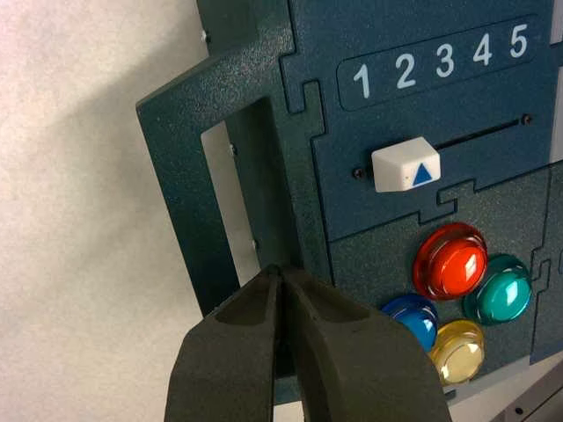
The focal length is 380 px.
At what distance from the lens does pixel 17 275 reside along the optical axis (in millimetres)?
179

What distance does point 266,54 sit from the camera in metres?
0.105

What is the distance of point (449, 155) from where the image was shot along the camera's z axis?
13.7cm

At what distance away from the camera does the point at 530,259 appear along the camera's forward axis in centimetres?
17.2

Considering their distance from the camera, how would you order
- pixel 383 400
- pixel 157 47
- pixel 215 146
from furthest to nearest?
pixel 215 146, pixel 157 47, pixel 383 400

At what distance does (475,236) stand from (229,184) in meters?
0.116

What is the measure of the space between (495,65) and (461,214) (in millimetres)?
53

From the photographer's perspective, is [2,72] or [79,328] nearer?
[2,72]

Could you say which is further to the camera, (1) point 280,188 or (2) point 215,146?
(2) point 215,146

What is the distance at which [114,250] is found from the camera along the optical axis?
0.633ft

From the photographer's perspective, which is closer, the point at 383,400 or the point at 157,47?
the point at 383,400

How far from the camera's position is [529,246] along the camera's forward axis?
0.169m

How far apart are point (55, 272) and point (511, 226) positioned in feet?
0.693

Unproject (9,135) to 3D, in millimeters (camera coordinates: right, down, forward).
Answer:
(-120, -33, 159)

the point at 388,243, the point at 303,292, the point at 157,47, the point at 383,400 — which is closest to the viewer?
the point at 383,400

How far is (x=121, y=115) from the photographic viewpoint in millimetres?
173

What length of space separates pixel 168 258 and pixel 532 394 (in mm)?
549

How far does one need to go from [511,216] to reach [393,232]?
2.20 inches

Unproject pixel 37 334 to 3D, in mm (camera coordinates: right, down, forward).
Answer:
(-130, 66, 193)

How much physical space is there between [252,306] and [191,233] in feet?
0.103

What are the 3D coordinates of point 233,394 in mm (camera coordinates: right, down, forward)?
(-9, 33, 69)

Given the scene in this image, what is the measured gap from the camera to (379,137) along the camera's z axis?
0.125m

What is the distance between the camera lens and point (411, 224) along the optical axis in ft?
0.464
